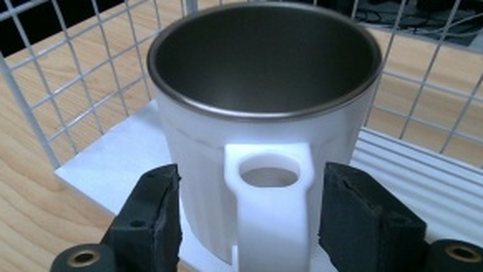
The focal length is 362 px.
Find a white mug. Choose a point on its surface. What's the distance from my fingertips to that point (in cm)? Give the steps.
Where the fingertips would meet: pixel (250, 186), depth ≈ 11.2 cm
White mug: pixel (261, 117), depth ≈ 10.9 cm
Forward = object depth - fingertip depth = 10.9 - 11.2 = -0.3 cm
Right of the fingertips ≈ 0.3 cm
Down from the fingertips ≈ -2.1 cm
Total distance = √(forward² + right² + down²) = √((-0.3)² + 0.3² + (-2.1)²) = 2.1 cm
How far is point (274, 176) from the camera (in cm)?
12.2
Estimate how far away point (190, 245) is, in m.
0.197
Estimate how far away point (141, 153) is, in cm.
25.0
